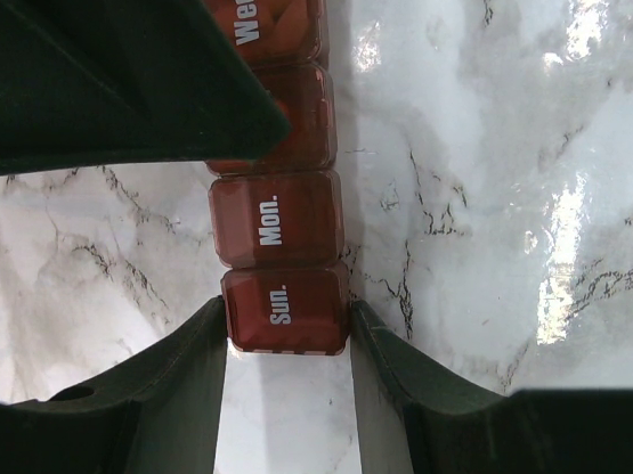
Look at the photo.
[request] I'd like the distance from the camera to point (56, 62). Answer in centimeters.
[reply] Around 8.2 cm.
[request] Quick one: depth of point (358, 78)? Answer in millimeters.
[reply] Around 141 mm.
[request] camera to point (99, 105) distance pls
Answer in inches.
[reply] Around 3.5 in.
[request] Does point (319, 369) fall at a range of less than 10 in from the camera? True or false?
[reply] True.
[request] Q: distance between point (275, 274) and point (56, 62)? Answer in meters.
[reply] Around 0.077 m.
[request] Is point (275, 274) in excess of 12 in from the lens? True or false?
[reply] False.
